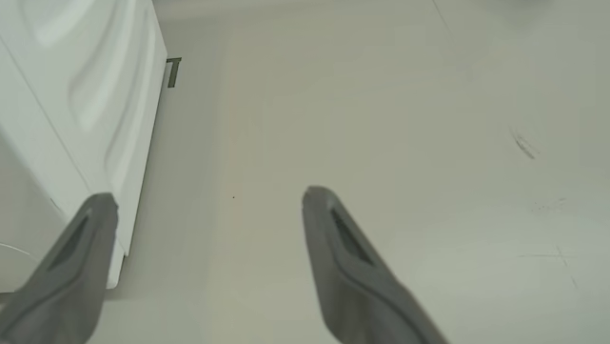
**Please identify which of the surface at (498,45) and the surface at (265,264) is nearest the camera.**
surface at (265,264)

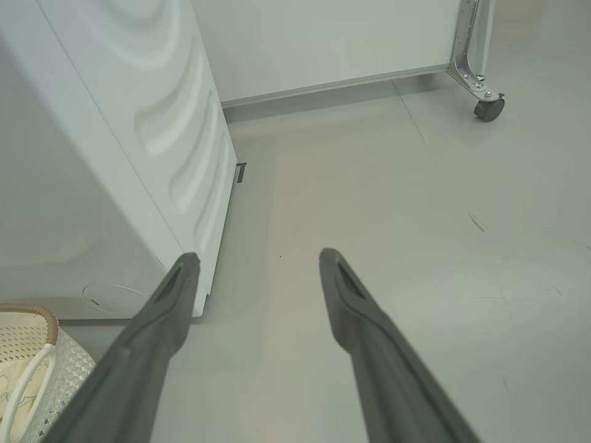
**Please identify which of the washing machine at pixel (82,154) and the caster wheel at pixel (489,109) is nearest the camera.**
washing machine

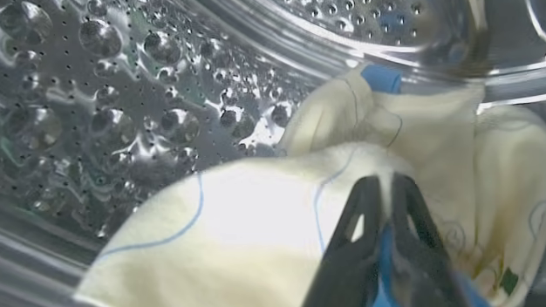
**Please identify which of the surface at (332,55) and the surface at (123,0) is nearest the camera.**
surface at (123,0)

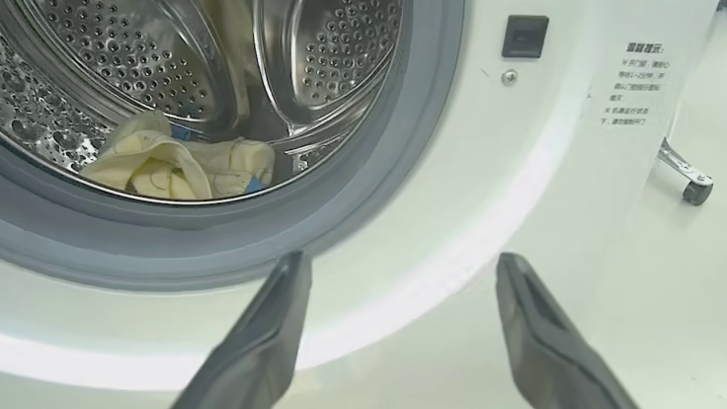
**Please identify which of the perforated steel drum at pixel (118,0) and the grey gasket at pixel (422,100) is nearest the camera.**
grey gasket

